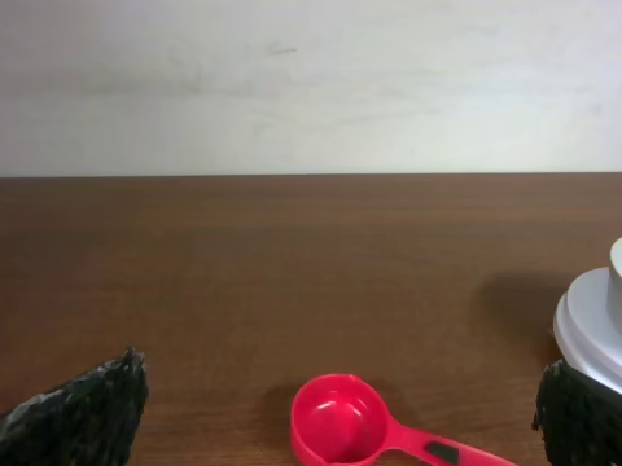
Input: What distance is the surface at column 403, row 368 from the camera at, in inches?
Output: 12.2 in from the camera.
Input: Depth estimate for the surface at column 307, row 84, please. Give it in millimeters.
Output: Looks like 563 mm.
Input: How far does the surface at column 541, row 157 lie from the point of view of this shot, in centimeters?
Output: Depth: 60.3 cm.
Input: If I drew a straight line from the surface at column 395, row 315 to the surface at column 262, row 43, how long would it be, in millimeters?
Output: The distance is about 385 mm.
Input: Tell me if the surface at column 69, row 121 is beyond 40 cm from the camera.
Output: Yep.
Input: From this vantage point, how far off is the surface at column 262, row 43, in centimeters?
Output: Approximately 53.9 cm.
